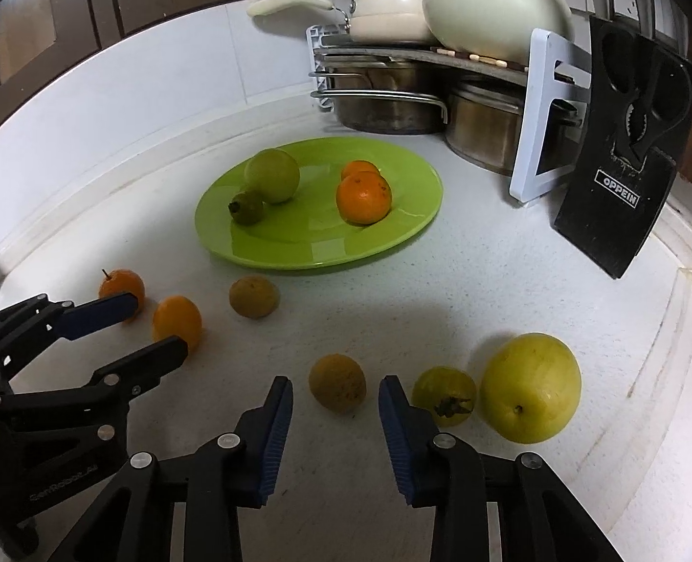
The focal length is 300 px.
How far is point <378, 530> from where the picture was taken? I'd estimate 9.7 cm.
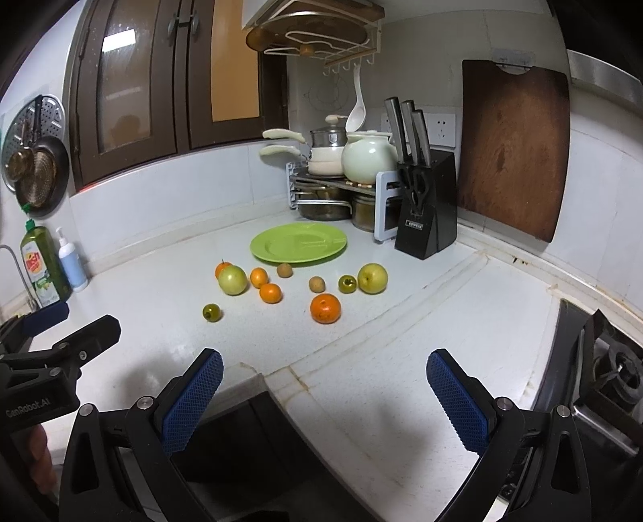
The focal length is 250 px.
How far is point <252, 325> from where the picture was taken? I'd estimate 34.4 cm.
